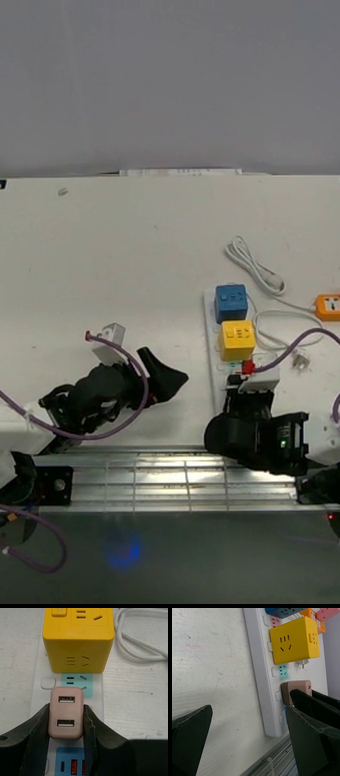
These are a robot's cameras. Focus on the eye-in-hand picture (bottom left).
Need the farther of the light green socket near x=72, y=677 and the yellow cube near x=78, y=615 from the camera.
It's the light green socket.
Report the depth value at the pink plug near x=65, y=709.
Close to 121 millimeters.
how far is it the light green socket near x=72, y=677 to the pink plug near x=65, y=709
They're about 64 millimeters apart.
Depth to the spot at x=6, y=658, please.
Its depth is about 223 millimeters.
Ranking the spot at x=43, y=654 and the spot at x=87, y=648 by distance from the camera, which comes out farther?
The spot at x=43, y=654 is further.
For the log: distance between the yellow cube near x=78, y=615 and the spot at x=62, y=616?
That's roughly 13 millimeters.
